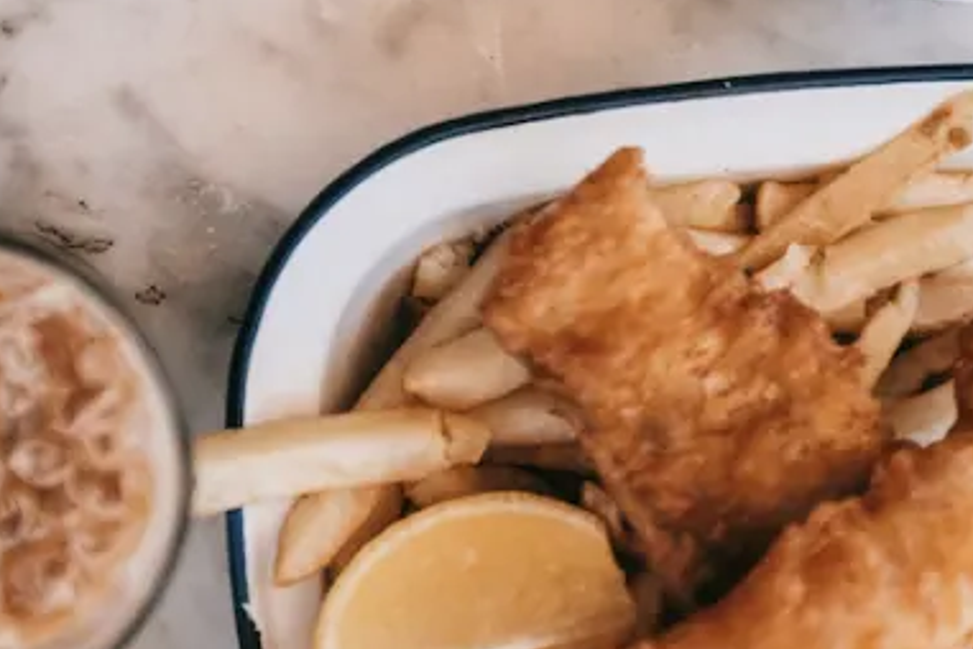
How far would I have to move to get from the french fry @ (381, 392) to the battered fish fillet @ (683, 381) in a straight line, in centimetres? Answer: 6.9 centimetres
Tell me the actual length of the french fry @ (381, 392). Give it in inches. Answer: 3.2 inches
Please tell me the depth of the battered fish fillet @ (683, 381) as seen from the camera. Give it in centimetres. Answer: 52.1 centimetres
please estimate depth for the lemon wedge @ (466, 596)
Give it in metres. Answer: 0.542 metres
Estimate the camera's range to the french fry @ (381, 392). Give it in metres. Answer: 0.557 metres
